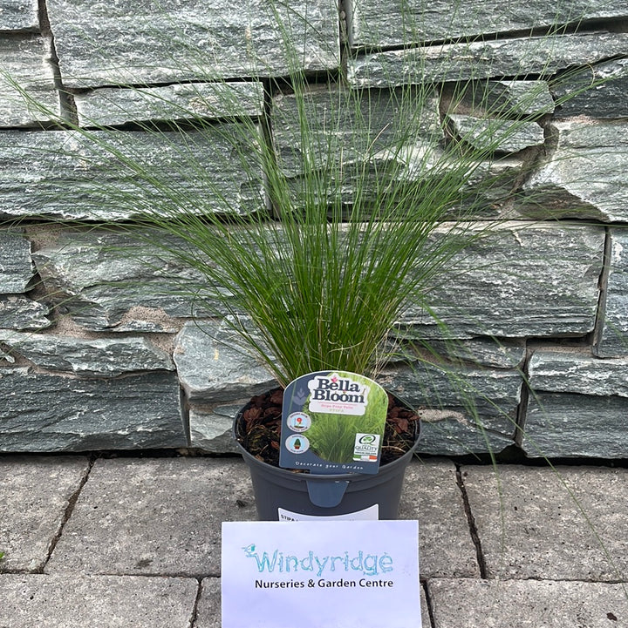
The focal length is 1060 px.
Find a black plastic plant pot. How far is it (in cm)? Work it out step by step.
Location: (325, 488)
Endpoints: (254, 488), (400, 488)
Size in pixels = 400 - 254 = 146 px
True size ≈ 14.8 cm
Depth = focal length * true size / size in pixels = 1060 * 14.8 / 146 = 107.5 cm
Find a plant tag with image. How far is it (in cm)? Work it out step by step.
Location: (333, 423)
Endpoints: (279, 451), (387, 398)
Size in pixels = sqrt((387 - 279)^2 + (451 - 398)^2) = 120 px
True size ≈ 11.7 cm
Depth = focal length * true size / size in pixels = 1060 * 11.7 / 120 = 103.3 cm
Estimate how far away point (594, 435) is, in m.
1.313
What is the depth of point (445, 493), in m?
1.285
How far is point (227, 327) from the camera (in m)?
1.282
